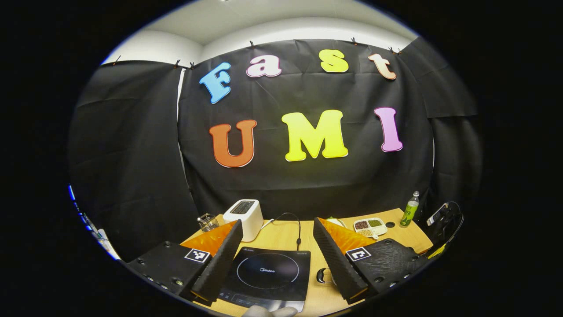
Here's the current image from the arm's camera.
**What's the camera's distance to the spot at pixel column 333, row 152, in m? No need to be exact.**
approx. 0.70m

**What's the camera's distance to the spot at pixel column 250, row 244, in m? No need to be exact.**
approx. 0.49m

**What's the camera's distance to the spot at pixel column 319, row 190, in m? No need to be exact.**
approx. 0.72m

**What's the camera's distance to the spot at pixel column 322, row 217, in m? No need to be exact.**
approx. 0.74m

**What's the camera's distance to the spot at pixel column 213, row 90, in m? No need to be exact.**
approx. 0.75m

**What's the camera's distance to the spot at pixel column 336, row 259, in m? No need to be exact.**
approx. 0.07m

